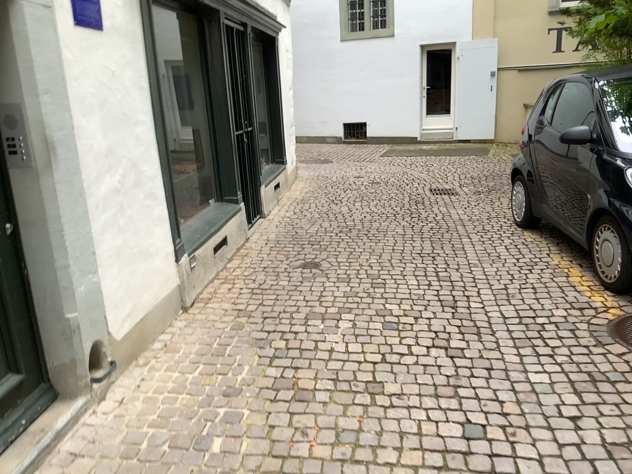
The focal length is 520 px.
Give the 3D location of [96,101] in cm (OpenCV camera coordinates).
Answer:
(-110, -70, 269)

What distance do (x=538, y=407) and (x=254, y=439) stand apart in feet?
4.44

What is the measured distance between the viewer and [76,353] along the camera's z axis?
2.52 meters

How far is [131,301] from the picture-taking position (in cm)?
296

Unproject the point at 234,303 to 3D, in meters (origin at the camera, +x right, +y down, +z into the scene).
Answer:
(-0.56, 0.49, 3.87)

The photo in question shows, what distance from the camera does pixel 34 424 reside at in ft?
7.79

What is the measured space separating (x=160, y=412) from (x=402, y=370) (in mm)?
1285

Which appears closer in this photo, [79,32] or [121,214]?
[79,32]

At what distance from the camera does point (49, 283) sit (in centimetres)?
239

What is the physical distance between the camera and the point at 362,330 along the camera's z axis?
11.1 ft

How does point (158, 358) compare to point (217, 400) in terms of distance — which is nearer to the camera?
point (217, 400)

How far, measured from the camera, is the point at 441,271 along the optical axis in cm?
442

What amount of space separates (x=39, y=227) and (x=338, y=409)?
5.31 feet

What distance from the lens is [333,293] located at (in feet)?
13.2

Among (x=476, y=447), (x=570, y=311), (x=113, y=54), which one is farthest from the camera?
(x=570, y=311)

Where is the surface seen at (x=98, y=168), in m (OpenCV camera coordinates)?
(-1.09, -0.36, 2.70)

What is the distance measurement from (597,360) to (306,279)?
221 cm

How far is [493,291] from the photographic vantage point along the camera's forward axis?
3.93m

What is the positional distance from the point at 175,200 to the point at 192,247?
42 centimetres

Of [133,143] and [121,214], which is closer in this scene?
[121,214]

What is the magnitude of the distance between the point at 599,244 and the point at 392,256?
171 centimetres

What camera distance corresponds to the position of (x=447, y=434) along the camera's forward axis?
234 cm

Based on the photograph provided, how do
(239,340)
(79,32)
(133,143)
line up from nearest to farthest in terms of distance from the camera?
(79,32) → (133,143) → (239,340)
